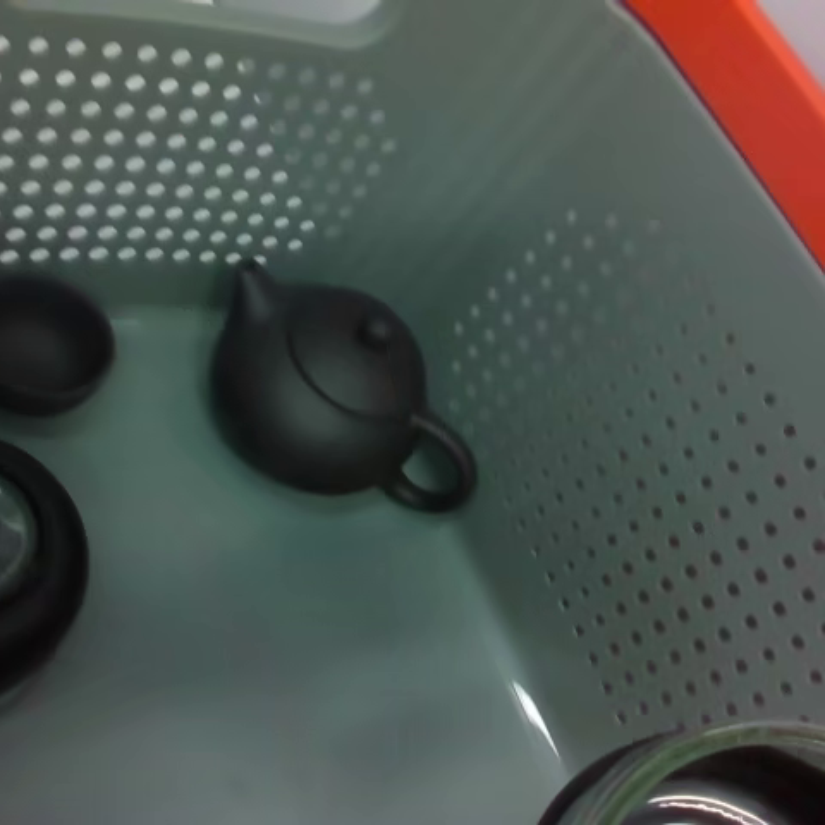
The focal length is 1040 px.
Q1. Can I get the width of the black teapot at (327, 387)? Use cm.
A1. approximately 8.5 centimeters

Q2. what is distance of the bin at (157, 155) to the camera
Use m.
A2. approximately 0.320 meters

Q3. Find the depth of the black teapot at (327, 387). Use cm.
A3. approximately 34.6 centimeters

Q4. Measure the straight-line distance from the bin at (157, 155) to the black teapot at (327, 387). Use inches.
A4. approximately 3.6 inches

